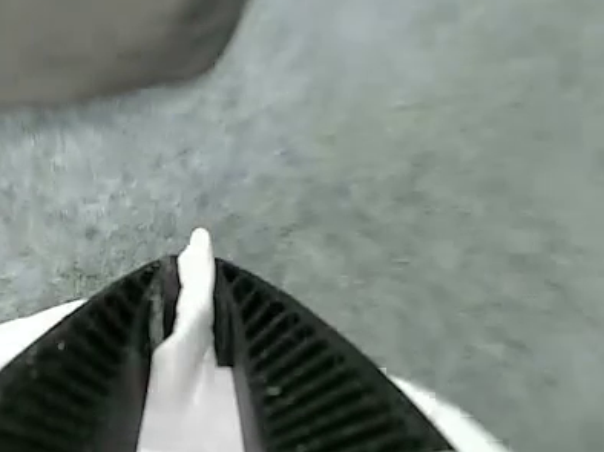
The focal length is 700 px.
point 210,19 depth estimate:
21.7 centimetres
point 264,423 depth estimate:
9.2 centimetres
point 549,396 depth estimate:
28.5 centimetres
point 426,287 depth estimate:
26.3 centimetres
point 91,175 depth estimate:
22.0 centimetres
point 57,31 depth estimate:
20.2 centimetres
